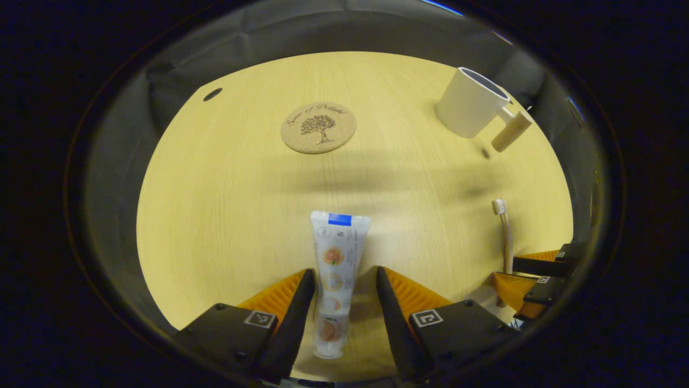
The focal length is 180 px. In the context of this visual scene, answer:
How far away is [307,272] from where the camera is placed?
0.457 ft

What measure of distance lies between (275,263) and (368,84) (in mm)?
335

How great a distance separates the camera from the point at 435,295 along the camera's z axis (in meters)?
0.090

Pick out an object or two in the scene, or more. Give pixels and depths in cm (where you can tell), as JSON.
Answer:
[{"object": "coaster", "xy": [318, 127], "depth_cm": 20.3}, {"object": "toothpaste", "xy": [334, 269]}]

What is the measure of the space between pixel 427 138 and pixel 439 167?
0.170ft

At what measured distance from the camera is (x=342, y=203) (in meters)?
0.172

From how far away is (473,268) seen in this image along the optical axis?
14.7cm

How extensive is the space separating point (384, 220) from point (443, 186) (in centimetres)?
8.8

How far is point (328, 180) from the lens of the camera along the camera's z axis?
0.181m

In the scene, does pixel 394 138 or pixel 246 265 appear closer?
pixel 246 265

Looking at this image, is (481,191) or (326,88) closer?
(481,191)

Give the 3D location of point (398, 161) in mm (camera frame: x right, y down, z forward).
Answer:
(61, -49, 189)

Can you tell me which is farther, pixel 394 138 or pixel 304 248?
pixel 394 138

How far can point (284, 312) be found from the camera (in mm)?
77

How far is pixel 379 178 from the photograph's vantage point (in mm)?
181

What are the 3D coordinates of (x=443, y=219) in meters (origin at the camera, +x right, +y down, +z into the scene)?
(0.108, 0.025, 0.166)

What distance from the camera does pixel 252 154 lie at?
0.196 metres

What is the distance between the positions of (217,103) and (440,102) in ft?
1.435
